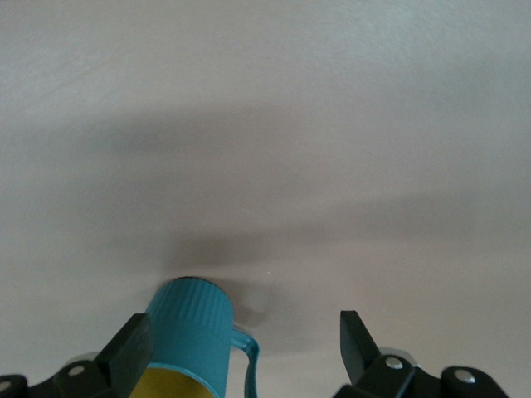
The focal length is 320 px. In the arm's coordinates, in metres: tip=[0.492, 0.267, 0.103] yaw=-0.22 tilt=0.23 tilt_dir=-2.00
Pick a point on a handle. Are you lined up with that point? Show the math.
Handle: at (242, 340)
Where the gripper would land: (258, 232)
Gap right in the picture ≈ -0.016 m
Gap up in the picture ≈ -0.099 m
Picture right, in the arm's axes = (cos(yaw), sin(yaw)) = (cos(-0.22), sin(-0.22)) = (0.976, -0.218)
Picture up, in the arm's axes = (-sin(yaw), cos(yaw)) = (0.218, 0.976)
Move = gap right * picture right + gap up * picture up = -0.016 * (0.976, -0.218) + (-0.099) * (0.218, 0.976) = (-0.037, -0.093) m
Goal = tip + move = (0.492, 0.267) + (-0.037, -0.093) = (0.455, 0.174) m
Distance to move = sqrt((-0.037)^2 + (-0.093)^2) = 0.100 m
Lined up (within 0.02 m)? 0.100 >= 0.02, so no
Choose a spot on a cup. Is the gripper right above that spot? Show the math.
Cup: at (191, 311)
Where the gripper would land: (258, 232)
Gap right in the picture ≈ -0.047 m
Gap up in the picture ≈ -0.039 m
Picture right, in the arm's axes = (cos(yaw), sin(yaw)) = (cos(-0.22), sin(-0.22)) = (0.976, -0.218)
Picture up, in the arm's axes = (-sin(yaw), cos(yaw)) = (0.218, 0.976)
Move = gap right * picture right + gap up * picture up = -0.047 * (0.976, -0.218) + (-0.039) * (0.218, 0.976) = (-0.054, -0.028) m
Goal = tip + move = (0.492, 0.267) + (-0.054, -0.028) = (0.438, 0.239) m
Distance to move = sqrt((-0.054)^2 + (-0.028)^2) = 0.061 m
Lined up (within 0.02 m)? 0.061 >= 0.02, so no
